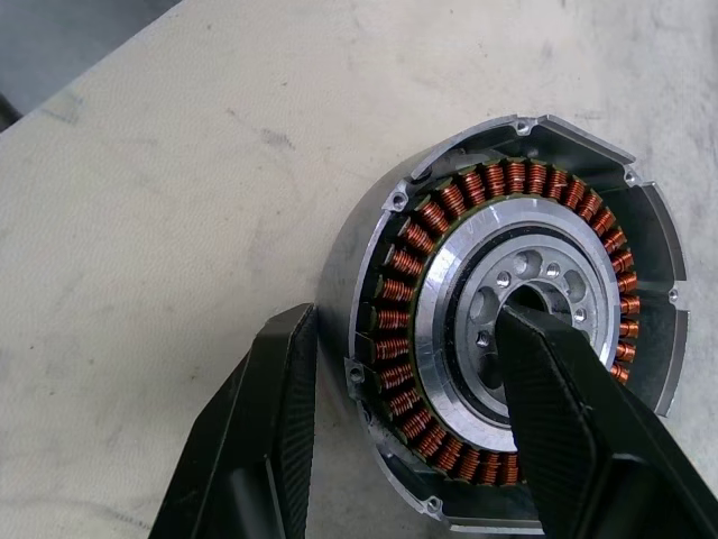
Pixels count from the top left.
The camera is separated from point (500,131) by 117 millimeters.
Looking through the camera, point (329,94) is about 119 millimeters away.
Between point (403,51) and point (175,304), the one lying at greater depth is point (403,51).
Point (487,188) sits 108 millimeters from the camera.
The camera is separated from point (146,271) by 100 millimeters.
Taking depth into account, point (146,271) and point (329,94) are 65 millimeters apart.
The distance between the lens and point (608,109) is 168 millimeters.
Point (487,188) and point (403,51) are 52 millimeters apart.
